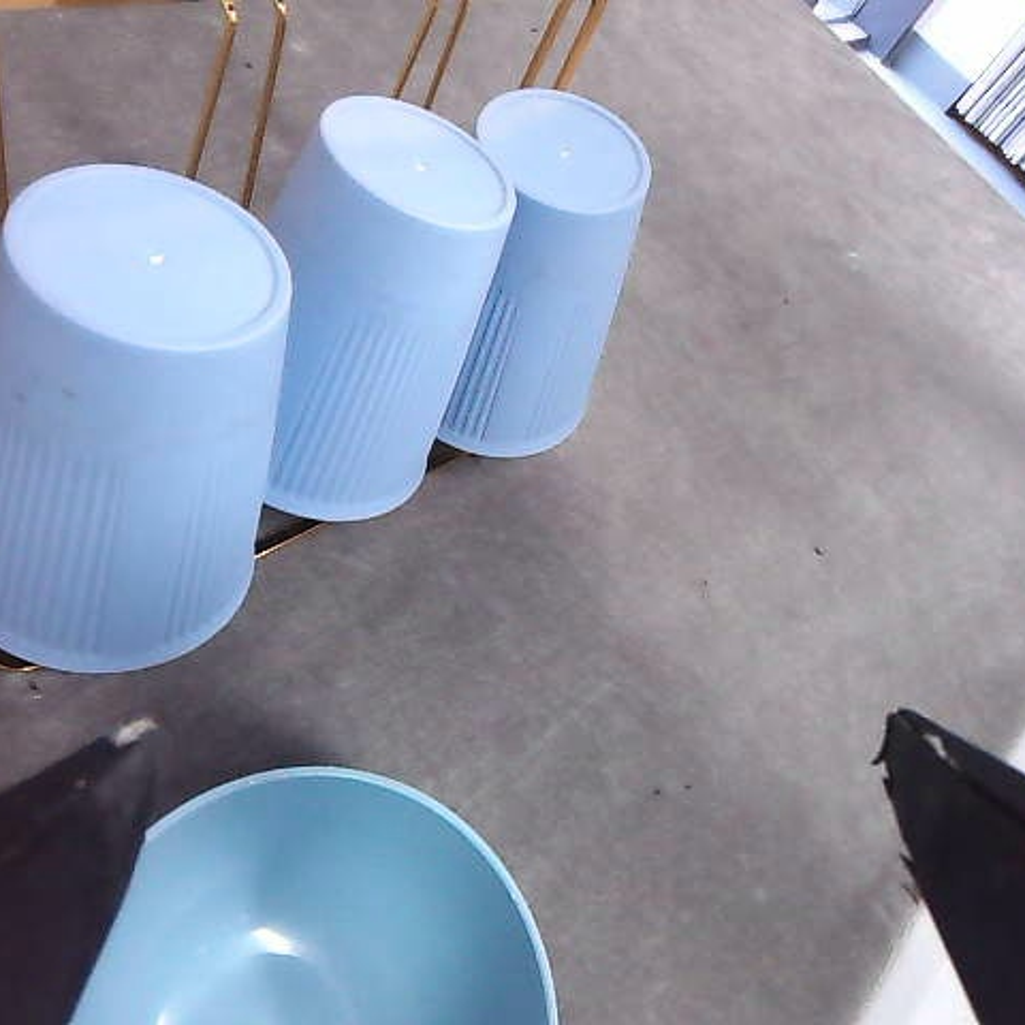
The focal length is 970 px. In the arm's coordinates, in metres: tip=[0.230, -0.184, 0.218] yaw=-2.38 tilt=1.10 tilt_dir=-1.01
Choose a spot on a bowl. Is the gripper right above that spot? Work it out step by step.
Bowl: at (338, 895)
Going straight down, the gripper lands: below the picture
Offset right in the picture ≈ 0.012 m
Offset up in the picture ≈ 0.040 m
Picture right, in the arm's axes = (cos(yaw), sin(yaw)) = (cos(-2.38), sin(-2.38)) = (-0.724, -0.690)
Picture up, in the arm's axes = (-sin(yaw), cos(yaw)) = (0.690, -0.724)
Move = offset right * picture right + offset up * picture up = 0.012 * (-0.724, -0.690) + 0.040 * (0.690, -0.724) = (0.019, -0.037) m
Target = tip + move = (0.230, -0.184) + (0.019, -0.037) = (0.249, -0.221) m
Length of the move = sqrt(0.019^2 + (-0.037)^2) = 0.042 m
Lined up (within 0.02 m)? 0.042 >= 0.02, so no
